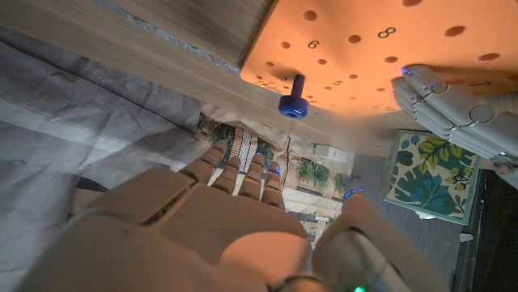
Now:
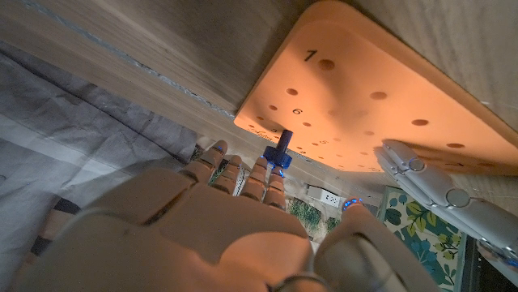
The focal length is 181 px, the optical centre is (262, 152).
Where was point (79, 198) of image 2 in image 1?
[98, 176]
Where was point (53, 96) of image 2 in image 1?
[48, 74]
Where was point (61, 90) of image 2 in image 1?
[55, 67]
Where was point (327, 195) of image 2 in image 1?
[334, 151]
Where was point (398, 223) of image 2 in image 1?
[410, 163]
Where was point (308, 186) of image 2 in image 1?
[315, 145]
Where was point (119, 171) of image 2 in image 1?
[129, 146]
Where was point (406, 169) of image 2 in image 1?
[428, 94]
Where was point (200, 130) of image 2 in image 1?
[202, 96]
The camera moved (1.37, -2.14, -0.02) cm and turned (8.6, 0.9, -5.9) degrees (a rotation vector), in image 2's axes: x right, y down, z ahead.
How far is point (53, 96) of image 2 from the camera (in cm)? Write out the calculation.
In image 1: (48, 74)
Lens distortion: small, but non-square pixels can throw off triangulation
Depth ≈ 35.0 cm
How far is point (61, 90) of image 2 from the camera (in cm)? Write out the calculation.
In image 1: (55, 67)
Lens distortion: small, but non-square pixels can throw off triangulation
Depth ≈ 35.6 cm
